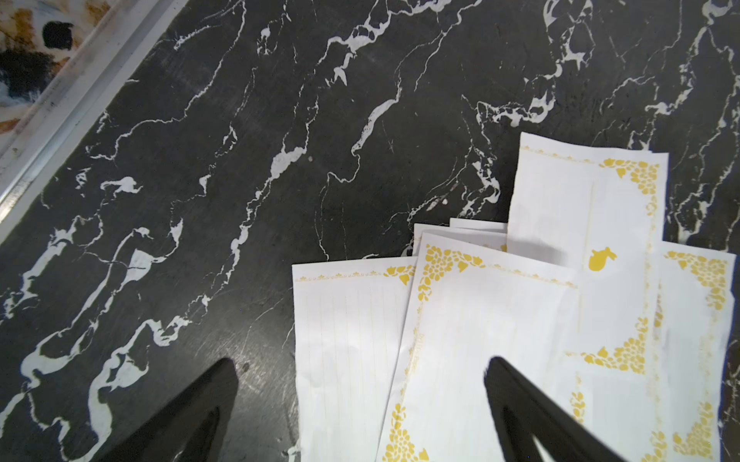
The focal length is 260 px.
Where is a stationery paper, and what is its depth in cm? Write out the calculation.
Position in the image: (350, 297)
Edges: (295, 361), (396, 358)
Size in pixels = √((396 - 295)² + (361 - 358)²) = 101 px
Physical size ≈ 6.5 cm
Distance = focal length · physical size / size in pixels = 260 · 6.5 / 101 = 16.7 cm
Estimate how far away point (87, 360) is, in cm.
15.5
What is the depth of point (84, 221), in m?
0.159
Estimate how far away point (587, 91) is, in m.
0.199
